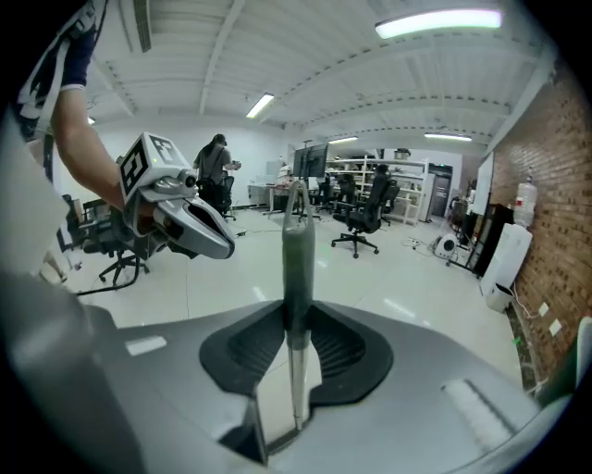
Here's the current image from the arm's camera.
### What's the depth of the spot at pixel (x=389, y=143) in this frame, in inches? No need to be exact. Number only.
149

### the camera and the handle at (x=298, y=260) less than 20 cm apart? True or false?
true

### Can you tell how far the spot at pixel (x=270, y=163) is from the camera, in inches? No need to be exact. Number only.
154

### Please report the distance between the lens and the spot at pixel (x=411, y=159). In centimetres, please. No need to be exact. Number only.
357

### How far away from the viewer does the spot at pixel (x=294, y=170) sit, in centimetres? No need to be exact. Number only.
323

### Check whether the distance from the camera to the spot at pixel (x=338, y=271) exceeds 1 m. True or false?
true

